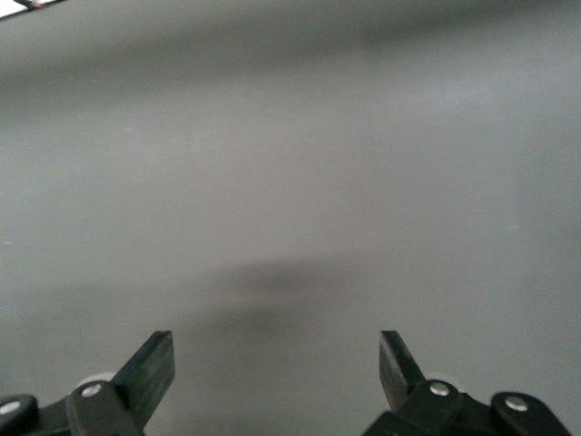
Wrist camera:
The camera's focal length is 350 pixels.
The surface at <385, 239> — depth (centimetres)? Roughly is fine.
59 centimetres
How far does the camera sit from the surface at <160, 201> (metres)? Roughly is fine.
0.67 metres
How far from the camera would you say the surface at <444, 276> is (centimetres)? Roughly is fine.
58 centimetres
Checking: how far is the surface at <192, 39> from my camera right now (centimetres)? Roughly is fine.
61 centimetres
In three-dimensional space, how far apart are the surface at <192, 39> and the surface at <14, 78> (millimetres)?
386 millimetres
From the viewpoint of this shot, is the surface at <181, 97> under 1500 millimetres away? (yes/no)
yes
